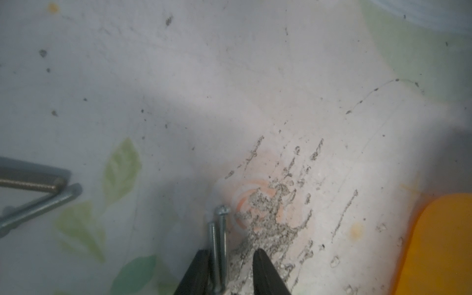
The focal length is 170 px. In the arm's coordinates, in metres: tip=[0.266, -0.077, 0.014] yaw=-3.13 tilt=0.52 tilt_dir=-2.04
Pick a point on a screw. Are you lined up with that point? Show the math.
Screw: at (223, 210)
Spot straight below the gripper: (229, 249)
Gap right in the picture ≈ -0.004 m
Gap up in the picture ≈ 0.022 m
Picture right, in the arm's axes = (cos(yaw), sin(yaw)) = (cos(-3.13), sin(-3.13)) = (-1.000, -0.012)
Picture up, in the arm's axes = (-sin(yaw), cos(yaw)) = (0.012, -1.000)
Move = gap right · picture right + gap up · picture up = -0.004 · (-1.000, -0.012) + 0.022 · (0.012, -1.000) = (0.004, -0.022) m
Target = tip + move = (0.266, -0.077) + (0.004, -0.022) = (0.270, -0.099) m
Length of the move = √(0.004² + (-0.022)²) = 0.022 m
Lined up (within 0.02 m)? 0.022 ≥ 0.02, so no
